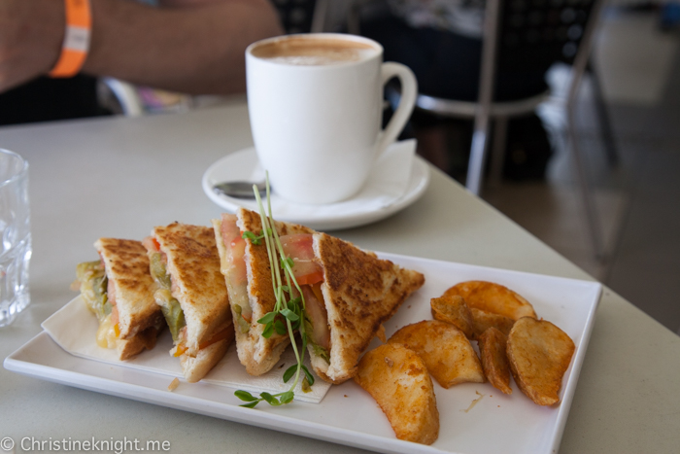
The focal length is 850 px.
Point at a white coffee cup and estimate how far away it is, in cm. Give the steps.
Position in the image: (322, 113)
Edges: (314, 202), (329, 33)
Size in the image = √((329 − 314)² + (202 − 33)²) = 170 px
True size ≈ 10.8 cm
Distance from the camera = focal length × true size ÷ size in the image = 850 × 10.8 ÷ 170 = 54.0 cm
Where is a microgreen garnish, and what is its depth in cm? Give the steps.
Position in the image: (283, 308)
Edges: (267, 174), (289, 401)
Size in the image = √((289 − 267)² + (401 − 174)²) = 228 px
True size ≈ 10.7 cm
Distance from the camera = focal length × true size ÷ size in the image = 850 × 10.7 ÷ 228 = 39.9 cm
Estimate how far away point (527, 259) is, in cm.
51.9
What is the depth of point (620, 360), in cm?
41.6
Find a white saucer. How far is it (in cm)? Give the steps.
Position in the image: (318, 213)
Edges: (203, 186), (417, 199)
Size in the image = √((417 − 203)² + (199 − 186)²) = 214 px
True size ≈ 14.0 cm
Distance from the camera = focal length × true size ÷ size in the image = 850 × 14.0 ÷ 214 = 55.6 cm
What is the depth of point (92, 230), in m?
0.56
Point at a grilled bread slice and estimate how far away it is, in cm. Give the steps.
Position in the image: (251, 286)
Edges: (243, 210), (260, 373)
Size in the image = √((260 − 243)² + (373 − 210)²) = 164 px
True size ≈ 7.9 cm
Distance from the camera = focal length × true size ÷ size in the image = 850 × 7.9 ÷ 164 = 40.9 cm
